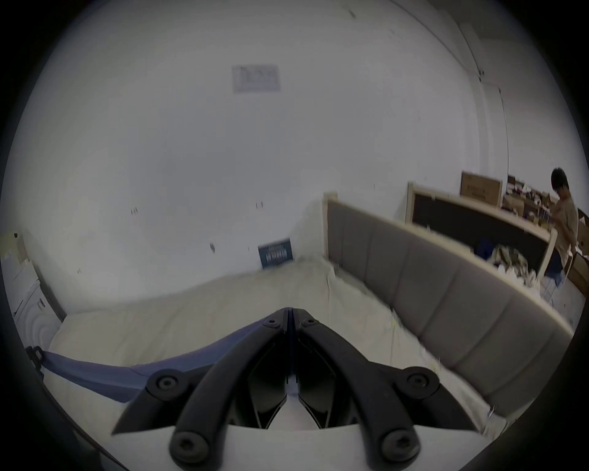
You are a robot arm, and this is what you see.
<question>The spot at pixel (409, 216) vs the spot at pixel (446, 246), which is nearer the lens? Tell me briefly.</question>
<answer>The spot at pixel (446, 246), by the look of it.</answer>
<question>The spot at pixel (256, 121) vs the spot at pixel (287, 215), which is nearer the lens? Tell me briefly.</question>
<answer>The spot at pixel (256, 121), by the look of it.</answer>
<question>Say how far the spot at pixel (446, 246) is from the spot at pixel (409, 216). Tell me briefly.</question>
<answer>About 1079mm, straight-line.</answer>
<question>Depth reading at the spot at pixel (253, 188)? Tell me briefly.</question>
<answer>Approximately 755mm.</answer>
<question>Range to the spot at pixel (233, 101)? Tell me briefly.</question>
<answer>It's 576mm away.</answer>
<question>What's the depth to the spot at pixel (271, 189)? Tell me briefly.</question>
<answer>The depth is 786mm.</answer>
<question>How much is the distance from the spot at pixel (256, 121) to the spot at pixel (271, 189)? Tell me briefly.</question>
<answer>Estimated: 322mm.</answer>
